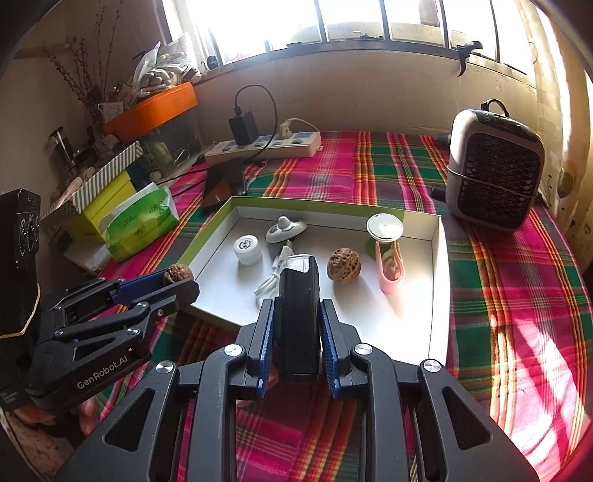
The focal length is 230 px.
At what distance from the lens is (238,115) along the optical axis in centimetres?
39.8

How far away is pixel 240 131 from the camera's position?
41.4cm

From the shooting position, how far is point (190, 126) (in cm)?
52.3

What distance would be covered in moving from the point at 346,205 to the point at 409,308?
0.12 meters

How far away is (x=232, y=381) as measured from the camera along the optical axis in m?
0.07

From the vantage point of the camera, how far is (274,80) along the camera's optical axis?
0.44 meters

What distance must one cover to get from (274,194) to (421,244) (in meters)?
0.21

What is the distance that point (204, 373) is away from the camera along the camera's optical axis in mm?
64

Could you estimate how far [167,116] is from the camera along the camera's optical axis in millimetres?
411

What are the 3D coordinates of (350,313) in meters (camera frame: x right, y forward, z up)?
(0.045, 0.180, -0.053)

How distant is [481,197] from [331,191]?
0.20 m

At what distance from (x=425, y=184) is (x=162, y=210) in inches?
15.25

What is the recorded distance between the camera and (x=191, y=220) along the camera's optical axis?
324 mm

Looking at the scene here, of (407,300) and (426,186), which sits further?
(426,186)

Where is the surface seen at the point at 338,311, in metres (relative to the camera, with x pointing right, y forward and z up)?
(0.036, 0.183, -0.052)

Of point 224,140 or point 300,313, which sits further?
point 224,140

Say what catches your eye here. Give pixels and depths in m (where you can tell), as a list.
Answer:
- grey mesh-fronted fan (494, 181)
- round white lid (384, 227): 0.193 m
- round white capped jar (247, 249): 0.226 m
- glossy pink oval holder (389, 265): 0.185 m
- coiled white cable (272, 278)
- clear cap (298, 264)

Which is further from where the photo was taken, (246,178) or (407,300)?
(246,178)
